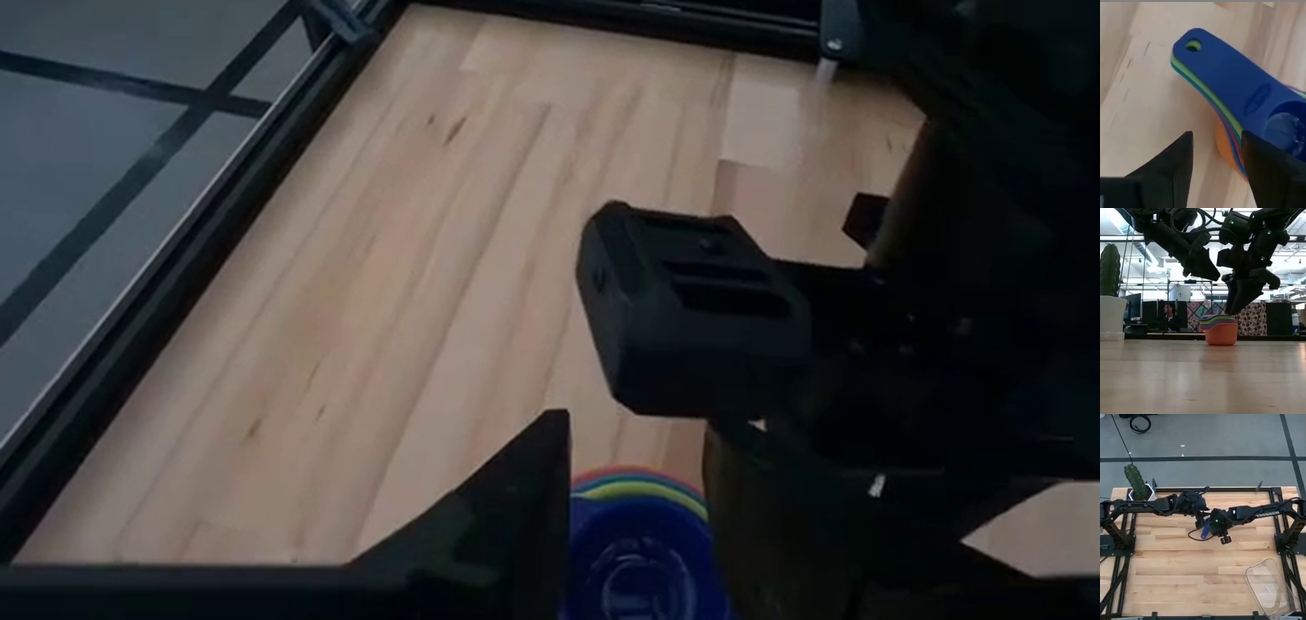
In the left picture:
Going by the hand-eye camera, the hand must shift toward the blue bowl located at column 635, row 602 down.
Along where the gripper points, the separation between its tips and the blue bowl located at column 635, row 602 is 0.066 m.
